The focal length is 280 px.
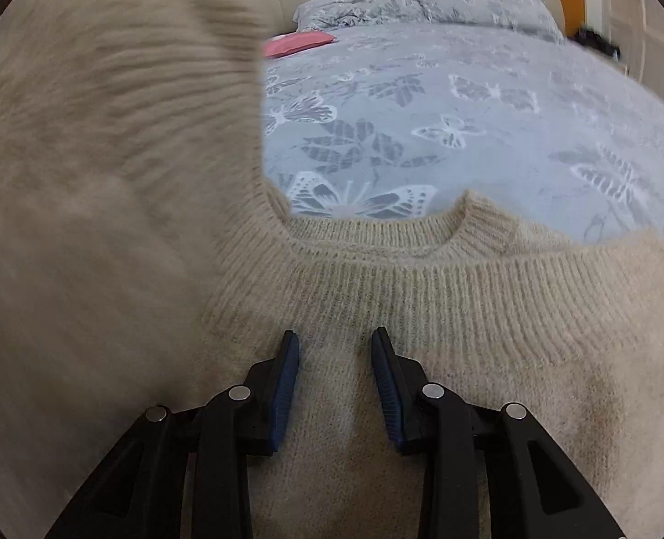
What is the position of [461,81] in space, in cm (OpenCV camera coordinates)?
(18.2, -26.6, 30.4)

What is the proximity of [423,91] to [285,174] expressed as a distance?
0.722ft

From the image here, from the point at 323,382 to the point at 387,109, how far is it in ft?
0.941

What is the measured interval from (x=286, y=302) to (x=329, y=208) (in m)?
0.086

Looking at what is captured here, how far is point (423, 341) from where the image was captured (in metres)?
0.115

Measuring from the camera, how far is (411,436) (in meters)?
0.061

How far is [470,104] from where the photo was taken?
257mm

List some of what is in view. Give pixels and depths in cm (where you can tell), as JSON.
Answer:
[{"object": "grey butterfly-print bedspread", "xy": [424, 115], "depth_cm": 25.3}, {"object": "pillows", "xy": [424, 3]}, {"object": "beige knit sweater", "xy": [424, 292], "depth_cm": 12.7}]

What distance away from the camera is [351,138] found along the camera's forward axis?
0.249 meters

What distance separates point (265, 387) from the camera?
0.265 ft

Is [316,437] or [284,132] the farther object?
[284,132]

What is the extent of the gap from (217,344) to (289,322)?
0.118 feet

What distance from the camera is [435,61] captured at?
0.384 m

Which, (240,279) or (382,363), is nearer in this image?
(382,363)

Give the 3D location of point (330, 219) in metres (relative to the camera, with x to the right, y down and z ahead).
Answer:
(-0.001, -0.032, 0.181)

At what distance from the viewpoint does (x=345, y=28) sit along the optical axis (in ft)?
2.863

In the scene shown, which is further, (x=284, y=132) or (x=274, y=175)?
(x=284, y=132)

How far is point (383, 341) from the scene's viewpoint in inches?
4.07
